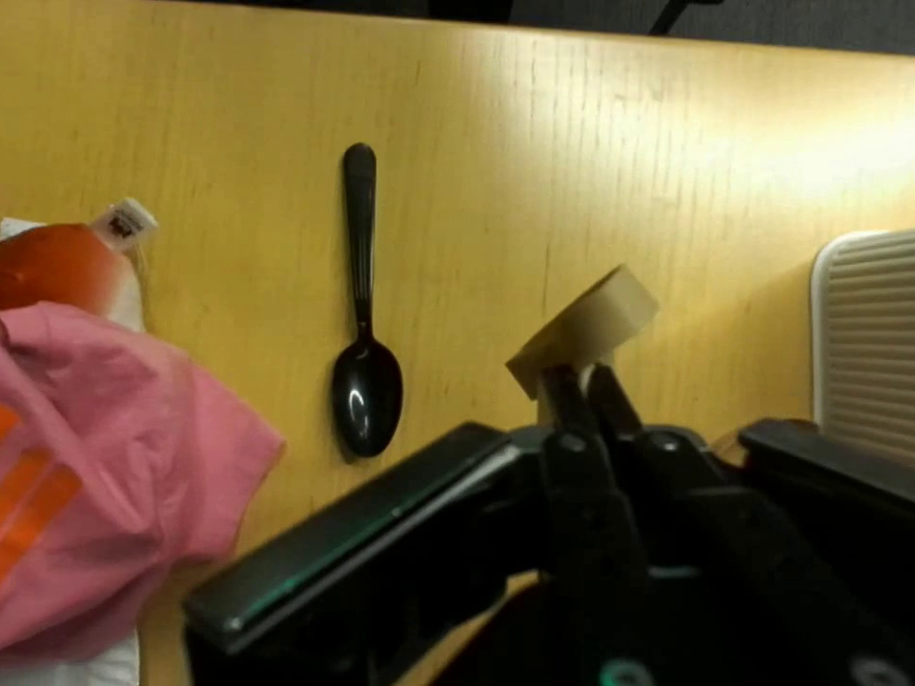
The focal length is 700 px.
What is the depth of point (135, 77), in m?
0.36
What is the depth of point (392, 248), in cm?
35.8
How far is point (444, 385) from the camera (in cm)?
35.5
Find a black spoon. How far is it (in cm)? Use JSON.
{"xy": [365, 381], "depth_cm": 34.1}
